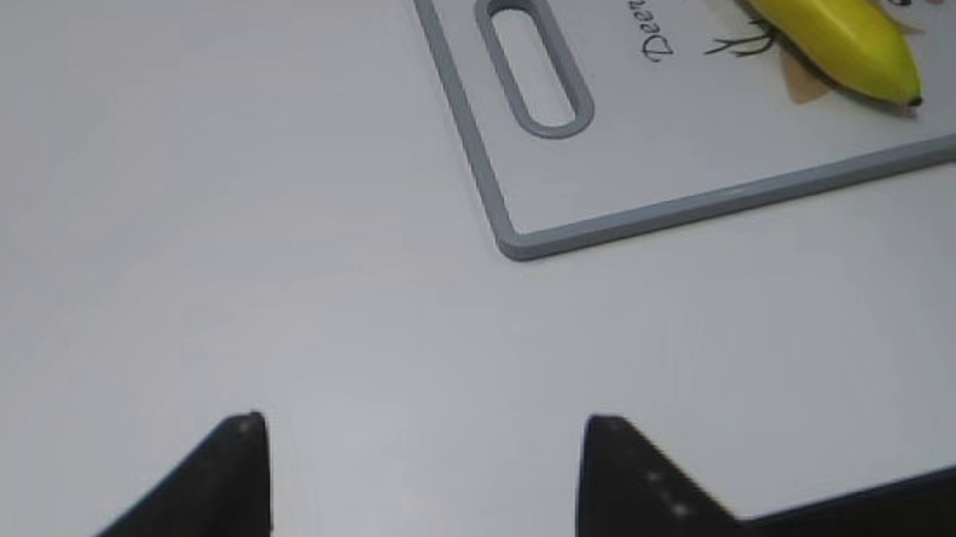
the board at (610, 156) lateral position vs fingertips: 0.093 m right
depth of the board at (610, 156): 0.405 m
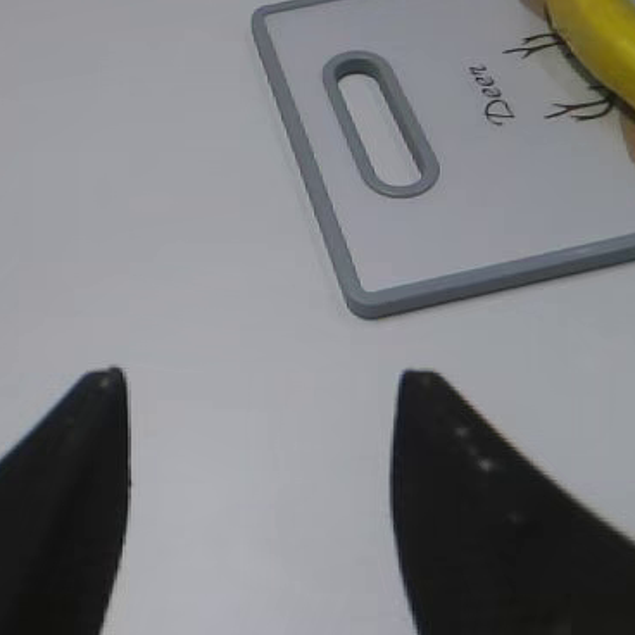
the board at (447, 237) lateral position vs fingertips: 0.093 m right
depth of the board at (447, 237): 0.403 m
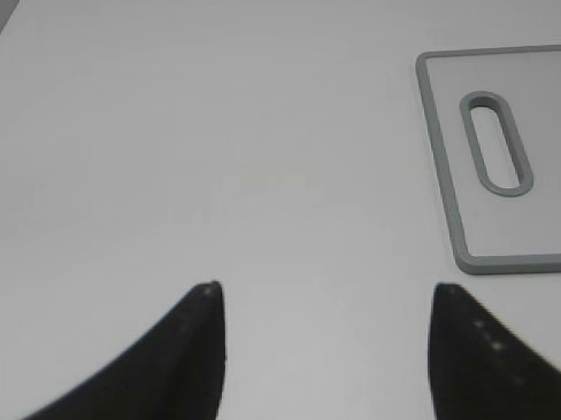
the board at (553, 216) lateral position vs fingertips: 0.162 m right
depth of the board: 0.397 m
